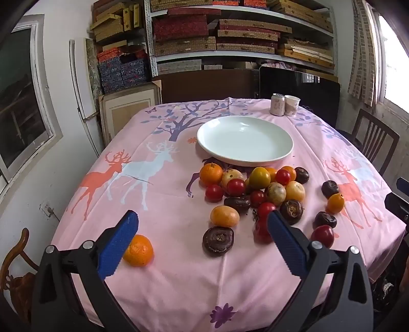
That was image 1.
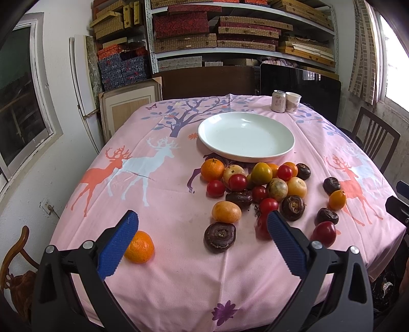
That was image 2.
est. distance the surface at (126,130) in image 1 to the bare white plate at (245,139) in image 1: 0.436 metres
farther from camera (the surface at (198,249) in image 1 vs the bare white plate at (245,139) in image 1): the bare white plate at (245,139) in image 1
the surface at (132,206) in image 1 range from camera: 0.264 metres
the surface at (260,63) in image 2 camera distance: 1.182 metres
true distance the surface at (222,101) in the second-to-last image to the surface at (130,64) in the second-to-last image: 1.125 metres
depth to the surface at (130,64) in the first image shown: 1.154 metres
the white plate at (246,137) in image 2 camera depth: 0.420 metres
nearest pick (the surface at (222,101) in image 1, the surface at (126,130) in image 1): the surface at (126,130) in image 1
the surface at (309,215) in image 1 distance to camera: 0.219 metres
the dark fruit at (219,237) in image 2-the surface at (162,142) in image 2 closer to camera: the dark fruit at (219,237) in image 2
